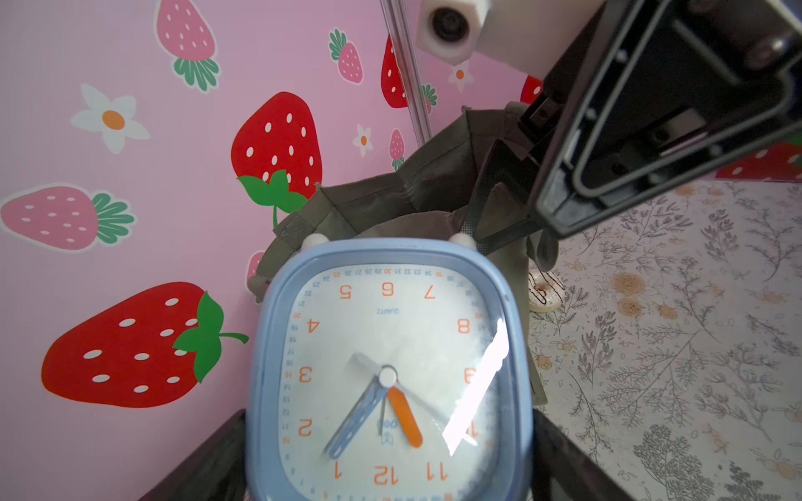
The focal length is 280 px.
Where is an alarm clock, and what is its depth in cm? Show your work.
Location: (391, 401)
Endpoints: (252, 368), (526, 368)
Size in pixels = 526 - 252 = 274 px
Physical size ≈ 8.1 cm
Distance = focal length * physical size / size in pixels = 280 * 8.1 / 274 = 8.3 cm
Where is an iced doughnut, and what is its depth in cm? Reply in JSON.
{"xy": [547, 289], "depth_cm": 42.6}
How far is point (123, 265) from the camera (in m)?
0.34
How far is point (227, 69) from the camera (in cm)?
38.7
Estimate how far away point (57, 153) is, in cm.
27.6
